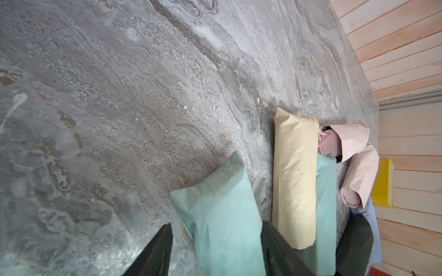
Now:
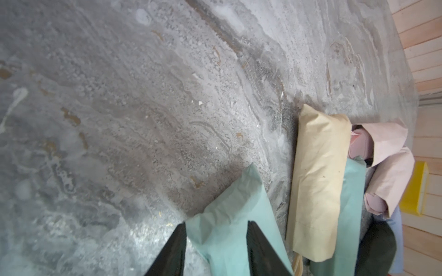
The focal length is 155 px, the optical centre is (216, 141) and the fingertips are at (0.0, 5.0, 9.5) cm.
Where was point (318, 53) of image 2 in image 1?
[287, 65]
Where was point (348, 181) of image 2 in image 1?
[321, 175]
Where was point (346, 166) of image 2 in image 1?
[318, 160]
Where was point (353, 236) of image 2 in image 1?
[331, 226]
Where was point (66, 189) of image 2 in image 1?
[61, 187]
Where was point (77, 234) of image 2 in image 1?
[70, 230]
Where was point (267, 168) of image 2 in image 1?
[249, 166]
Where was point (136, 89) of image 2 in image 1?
[127, 95]
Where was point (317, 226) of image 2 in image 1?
[297, 216]
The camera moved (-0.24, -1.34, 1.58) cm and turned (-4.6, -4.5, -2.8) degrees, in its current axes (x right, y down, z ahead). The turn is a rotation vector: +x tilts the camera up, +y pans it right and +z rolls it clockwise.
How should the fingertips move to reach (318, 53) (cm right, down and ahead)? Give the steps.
In image 1: (287, 65)
Lens distortion: small
Corrected for the turn = (287, 65) rotated by (4.6, 4.5, 2.8) degrees = (310, 49)
Disparity in x = 310 - 318 = -8 px, too small to triangulate
Depth by eye ≈ 22.3 cm
Right of the camera ≈ 14.6 cm
Down from the camera ≈ -11.9 cm
Offset = (right, down, depth) - fingertips = (14.6, -11.9, 22.3) - (0.0, 5.0, 9.5) = (14.6, -16.9, 12.8) cm
Between the fingers? no
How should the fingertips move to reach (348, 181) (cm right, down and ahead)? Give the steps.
In image 1: (321, 175)
Lens distortion: small, but non-square pixels can throw off triangulation
Depth by eye ≈ 21.0 cm
Right of the camera ≈ 17.9 cm
Down from the camera ≈ 5.1 cm
Offset = (right, down, depth) - fingertips = (17.9, 5.1, 21.0) - (0.0, 5.0, 9.5) = (17.9, 0.1, 11.5) cm
Between the fingers? no
